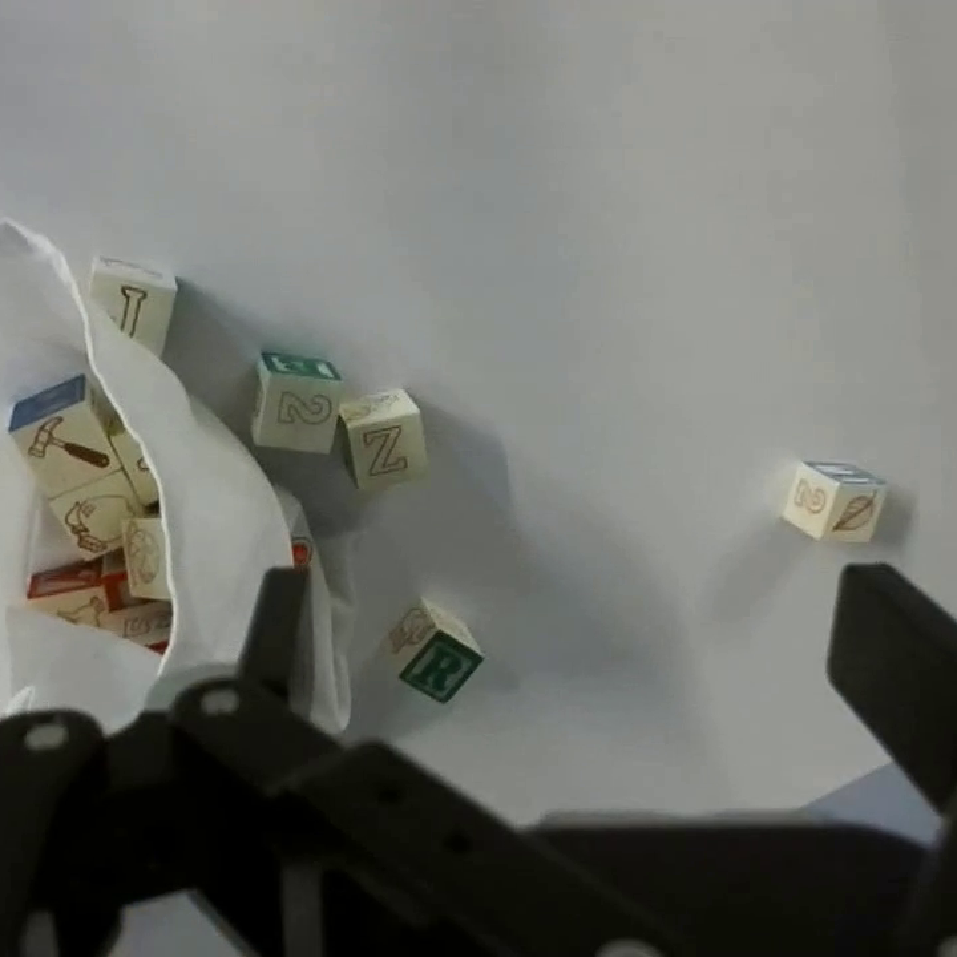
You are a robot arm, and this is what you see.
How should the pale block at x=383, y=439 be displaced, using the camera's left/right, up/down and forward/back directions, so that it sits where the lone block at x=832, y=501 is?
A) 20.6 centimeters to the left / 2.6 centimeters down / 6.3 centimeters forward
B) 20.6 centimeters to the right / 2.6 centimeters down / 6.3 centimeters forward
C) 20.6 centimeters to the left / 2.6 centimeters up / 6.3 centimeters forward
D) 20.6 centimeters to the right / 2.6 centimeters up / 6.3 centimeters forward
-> B) 20.6 centimeters to the right / 2.6 centimeters down / 6.3 centimeters forward
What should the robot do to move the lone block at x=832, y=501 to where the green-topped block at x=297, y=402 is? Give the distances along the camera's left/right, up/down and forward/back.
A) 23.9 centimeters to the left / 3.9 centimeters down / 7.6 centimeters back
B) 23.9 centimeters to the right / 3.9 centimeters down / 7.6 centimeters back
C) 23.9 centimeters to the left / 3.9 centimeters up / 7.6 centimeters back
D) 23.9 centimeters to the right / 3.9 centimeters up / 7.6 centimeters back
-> C) 23.9 centimeters to the left / 3.9 centimeters up / 7.6 centimeters back
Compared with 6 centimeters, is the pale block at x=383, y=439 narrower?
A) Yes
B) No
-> A) Yes
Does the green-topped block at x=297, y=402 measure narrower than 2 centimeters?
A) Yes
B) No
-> B) No
